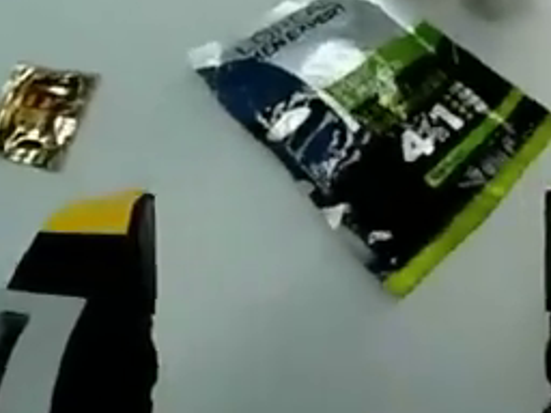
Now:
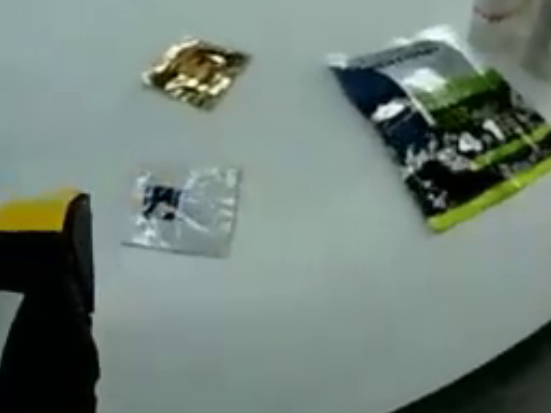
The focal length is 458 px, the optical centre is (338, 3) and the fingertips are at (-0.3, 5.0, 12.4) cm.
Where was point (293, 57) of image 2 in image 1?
[153, 64]
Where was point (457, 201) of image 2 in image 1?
[418, 242]
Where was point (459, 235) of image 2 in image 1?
[425, 291]
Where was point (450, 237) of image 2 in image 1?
[413, 298]
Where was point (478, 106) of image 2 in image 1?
[417, 84]
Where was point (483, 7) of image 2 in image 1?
out of view
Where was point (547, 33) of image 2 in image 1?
out of view
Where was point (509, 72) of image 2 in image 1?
[445, 18]
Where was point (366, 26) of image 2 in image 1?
[241, 0]
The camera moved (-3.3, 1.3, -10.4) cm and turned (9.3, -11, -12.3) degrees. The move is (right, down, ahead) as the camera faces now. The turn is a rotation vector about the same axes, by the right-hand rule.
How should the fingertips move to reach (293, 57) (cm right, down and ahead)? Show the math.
Match in image 1: (153, 64)
Lens distortion: too large to triangulate
Depth by eye ≈ 35.1 cm
Right of the camera = (x - centre x) * depth / focal length = (293 - 338) * 35.1 / 458 = -3.4 cm
Down from the camera = (y - centre y) * depth / focal length = (57 - 3) * 35.1 / 458 = 4.1 cm
From the fingertips = (right, down, depth) - fingertips = (-3.4, 4.1, 35.1) - (-0.3, 5.0, 12.4) = (-3.1, -0.9, 22.7) cm
Would closing now pinch that exact spot? no
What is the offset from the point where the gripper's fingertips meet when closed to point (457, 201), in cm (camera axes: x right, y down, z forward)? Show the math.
Match in image 1: (418, 242)
Lens distortion: large, but it has little effect on this depth
Corrected for the turn = (418, 242) rotated by (-9.3, 11, 12.3) degrees = (455, 385)
Disparity in y = 385 - 201 = 184 px
Pixels from centre = 385 - 3 = 382 px
Depth = (focal length * move down - pixels from centre * move ahead) / disparity = (458 * 1.3 - 382 * (-10.4)) / 184 = (595.4 - (-3972.8)) / 184 = 4568.2 / 184 = 24.8 cm
Right of the camera ≈ 7.1 cm
Down from the camera ≈ 11.8 cm
From the fingertips = (right, down, depth) - fingertips = (7.1, 11.8, 24.8) - (-0.3, 5.0, 12.4) = (7.4, 6.8, 12.4) cm
Would closing now pinch that exact spot? no
